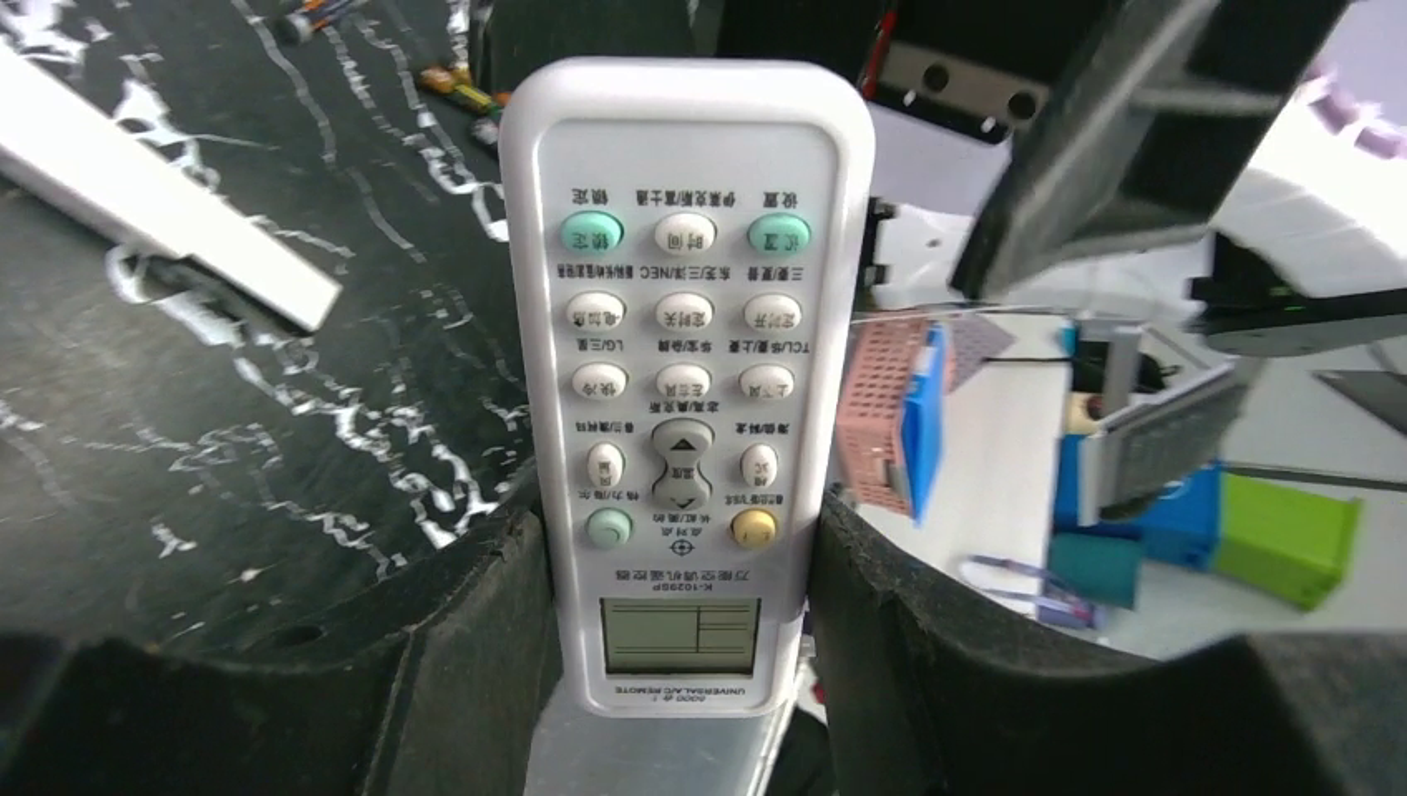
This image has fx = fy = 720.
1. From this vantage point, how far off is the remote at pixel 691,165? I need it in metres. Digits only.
0.091
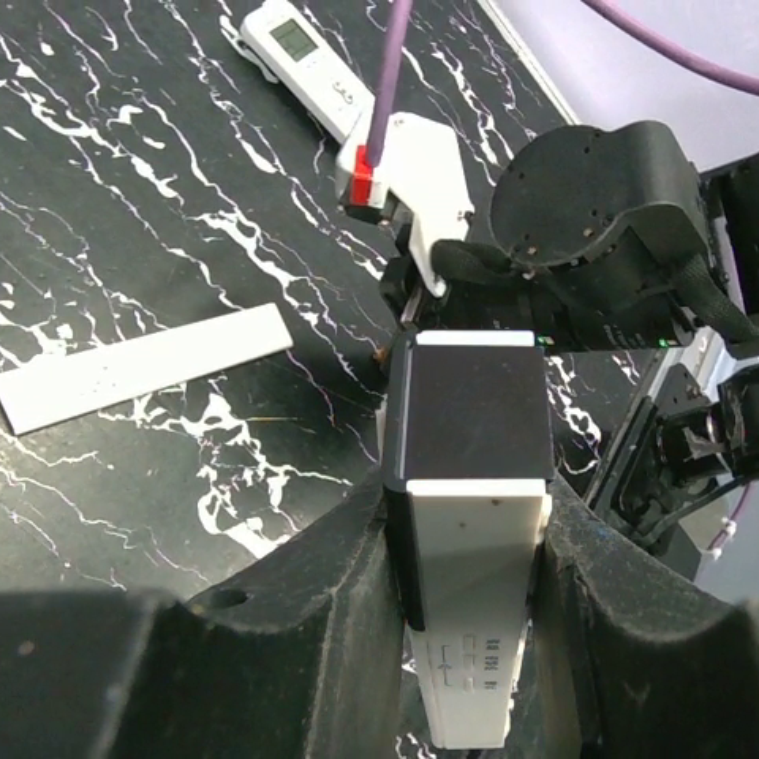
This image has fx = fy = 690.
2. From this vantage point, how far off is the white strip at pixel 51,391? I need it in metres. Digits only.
0.317
